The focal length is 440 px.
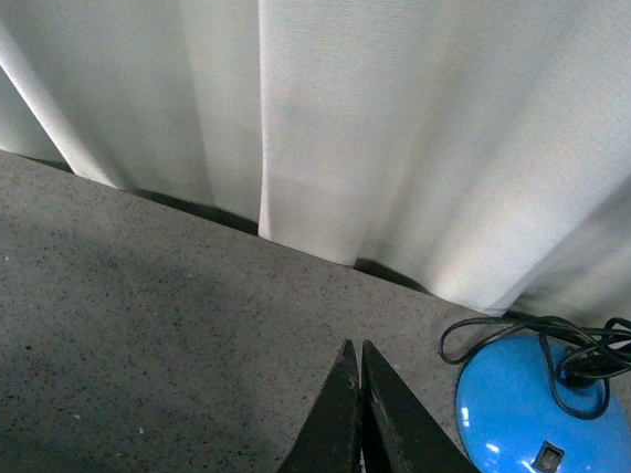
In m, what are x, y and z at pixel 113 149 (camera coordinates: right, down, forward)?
(-0.185, -0.079, 0.401)

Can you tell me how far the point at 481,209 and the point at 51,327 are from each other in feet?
1.128

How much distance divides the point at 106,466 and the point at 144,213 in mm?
217

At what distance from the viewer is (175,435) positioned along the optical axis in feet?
1.033

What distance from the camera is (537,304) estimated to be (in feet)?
1.324

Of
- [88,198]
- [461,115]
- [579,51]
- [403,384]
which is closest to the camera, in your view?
[403,384]

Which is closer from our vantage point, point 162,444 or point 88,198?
point 162,444

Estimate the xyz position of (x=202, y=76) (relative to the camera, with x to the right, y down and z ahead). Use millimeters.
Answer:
(-82, -116, 322)

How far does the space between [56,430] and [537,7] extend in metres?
0.391

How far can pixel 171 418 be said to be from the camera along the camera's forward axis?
321 millimetres

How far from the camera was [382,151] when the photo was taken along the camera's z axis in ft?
0.935

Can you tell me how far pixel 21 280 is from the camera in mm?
367

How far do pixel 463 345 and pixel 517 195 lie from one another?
15.8cm

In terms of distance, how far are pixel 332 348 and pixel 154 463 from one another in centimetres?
15.7

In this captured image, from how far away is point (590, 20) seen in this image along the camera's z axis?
0.189 meters

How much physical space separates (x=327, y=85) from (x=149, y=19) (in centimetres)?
13.8

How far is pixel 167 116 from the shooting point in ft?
1.208

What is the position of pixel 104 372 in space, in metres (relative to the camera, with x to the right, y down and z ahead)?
(-0.164, 0.106, 0.333)

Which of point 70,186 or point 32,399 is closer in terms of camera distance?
point 32,399

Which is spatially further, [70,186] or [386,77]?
[70,186]

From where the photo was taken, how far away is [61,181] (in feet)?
1.392

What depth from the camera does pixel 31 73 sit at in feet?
1.015

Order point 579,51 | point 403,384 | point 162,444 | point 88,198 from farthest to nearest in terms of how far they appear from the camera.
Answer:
point 88,198
point 162,444
point 579,51
point 403,384
